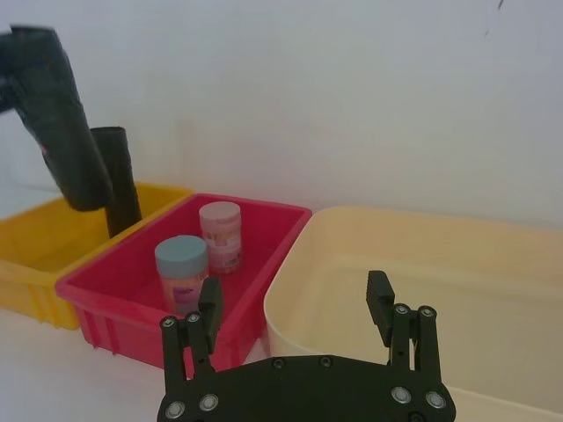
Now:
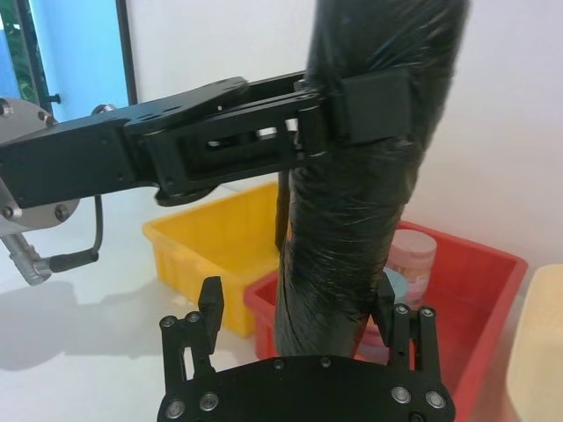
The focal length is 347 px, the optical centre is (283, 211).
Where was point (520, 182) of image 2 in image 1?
[301, 148]
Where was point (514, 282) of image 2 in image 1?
[296, 227]
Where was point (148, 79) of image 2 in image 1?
out of view
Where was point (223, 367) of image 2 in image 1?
[51, 360]
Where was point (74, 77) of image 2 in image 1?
out of view
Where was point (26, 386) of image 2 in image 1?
out of view
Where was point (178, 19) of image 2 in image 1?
out of view
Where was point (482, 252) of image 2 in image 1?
[280, 209]
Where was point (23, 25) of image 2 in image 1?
out of view
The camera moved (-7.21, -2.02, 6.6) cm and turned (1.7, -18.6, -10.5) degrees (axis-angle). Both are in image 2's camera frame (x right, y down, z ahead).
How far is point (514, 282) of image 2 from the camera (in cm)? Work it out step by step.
Match in image 1: (296, 227)
Lens distortion: small
With the camera's turn undone = (296, 227) rotated by (-1.7, 18.6, 10.5) degrees = (409, 252)
Parallax in x = 409 - 514 = -105 px
Pixels from centre = 409 - 283 = 126 px
Depth = (focal length * move right - pixels from centre * move ahead) / parallax = (347 * (-7.21) - 126 * 6.6) / (-105) = (-2501.87 - 831.6) / (-105) = -3333.47 / (-105) = 31.7 cm
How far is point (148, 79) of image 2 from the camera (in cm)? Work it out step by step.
Match in image 1: out of view, so can't triangulate
Depth ~ 81.0 cm
